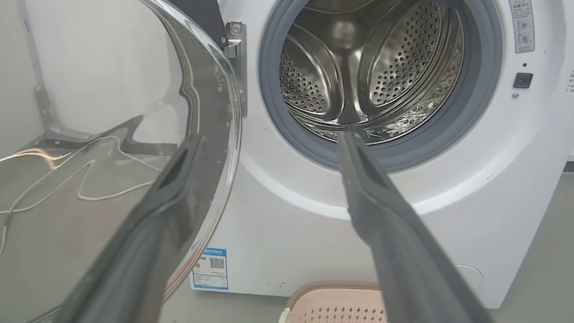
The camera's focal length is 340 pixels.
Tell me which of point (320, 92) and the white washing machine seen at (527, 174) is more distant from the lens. Point (320, 92)
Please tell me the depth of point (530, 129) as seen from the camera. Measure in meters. Roughly 0.495 m
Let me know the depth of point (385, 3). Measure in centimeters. Roughly 75.3 cm
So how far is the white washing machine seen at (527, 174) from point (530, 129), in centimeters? Roughly 7.4 cm
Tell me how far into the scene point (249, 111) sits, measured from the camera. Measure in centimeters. Roughly 51.4 cm
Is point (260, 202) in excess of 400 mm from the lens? Yes
